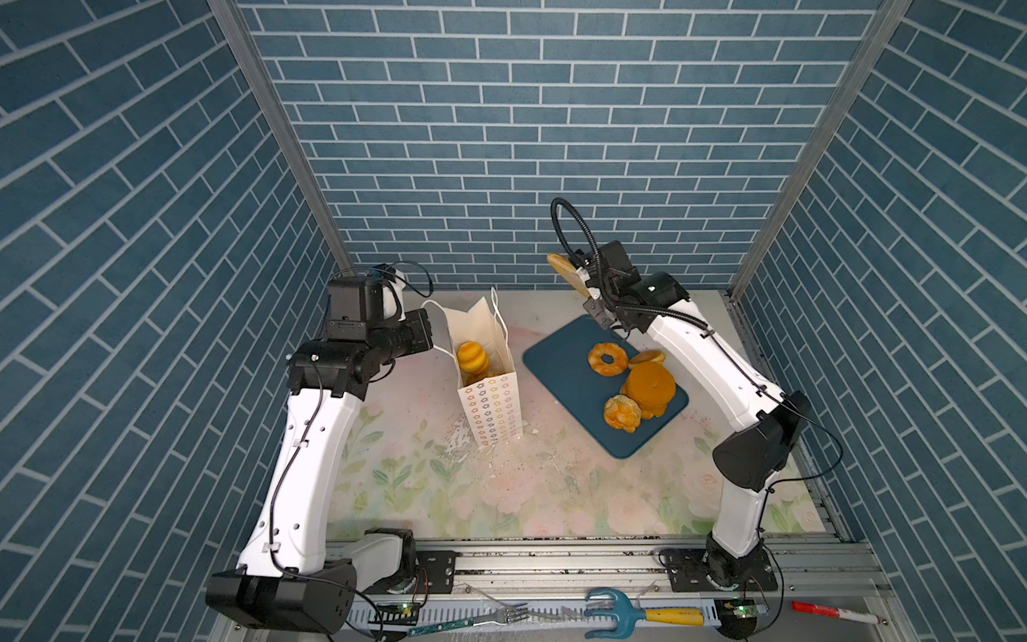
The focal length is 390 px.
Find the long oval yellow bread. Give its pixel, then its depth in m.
(473, 361), 0.897 m
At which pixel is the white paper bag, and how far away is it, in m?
(488, 379), 0.724 m
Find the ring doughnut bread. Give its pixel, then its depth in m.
(621, 359), 1.047 m
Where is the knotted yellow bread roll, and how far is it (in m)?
(622, 412), 0.893 m
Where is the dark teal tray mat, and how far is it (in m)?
(561, 359), 1.069 m
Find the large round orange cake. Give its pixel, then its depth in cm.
(652, 385), 92.3 cm
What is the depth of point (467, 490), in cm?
85.7
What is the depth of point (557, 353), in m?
1.090
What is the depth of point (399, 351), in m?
0.596
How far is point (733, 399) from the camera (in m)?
0.494
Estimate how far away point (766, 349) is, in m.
1.137
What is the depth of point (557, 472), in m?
0.883
